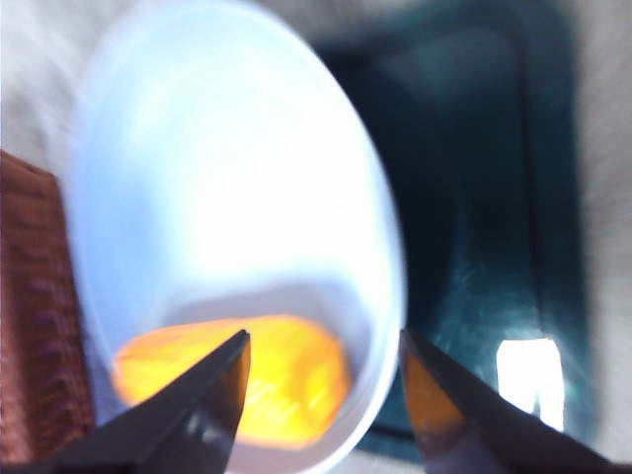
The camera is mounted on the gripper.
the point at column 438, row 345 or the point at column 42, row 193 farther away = point at column 42, row 193
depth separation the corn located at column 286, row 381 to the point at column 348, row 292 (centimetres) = 2.3
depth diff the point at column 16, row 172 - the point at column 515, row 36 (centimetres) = 15.4
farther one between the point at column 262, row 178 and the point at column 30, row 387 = point at column 30, row 387
